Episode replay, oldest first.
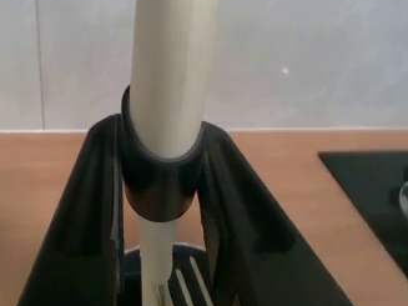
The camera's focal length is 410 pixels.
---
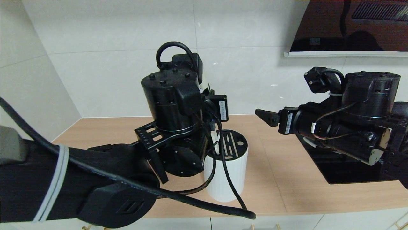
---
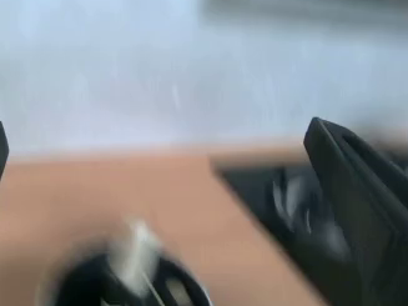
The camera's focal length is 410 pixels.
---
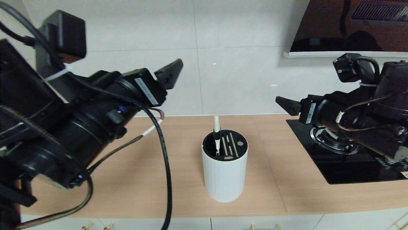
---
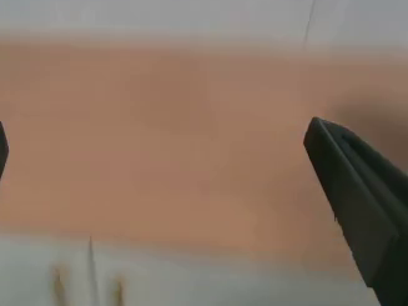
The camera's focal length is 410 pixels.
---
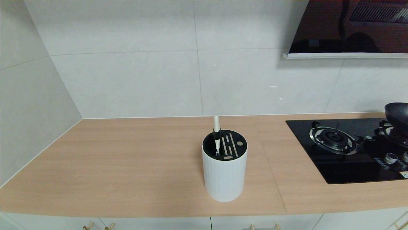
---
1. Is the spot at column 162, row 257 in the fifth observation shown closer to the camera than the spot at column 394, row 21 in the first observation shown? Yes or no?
Yes.
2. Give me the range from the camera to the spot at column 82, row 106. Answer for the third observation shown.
75 centimeters.
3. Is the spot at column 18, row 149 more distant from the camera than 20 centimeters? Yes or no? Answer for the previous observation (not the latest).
Yes.
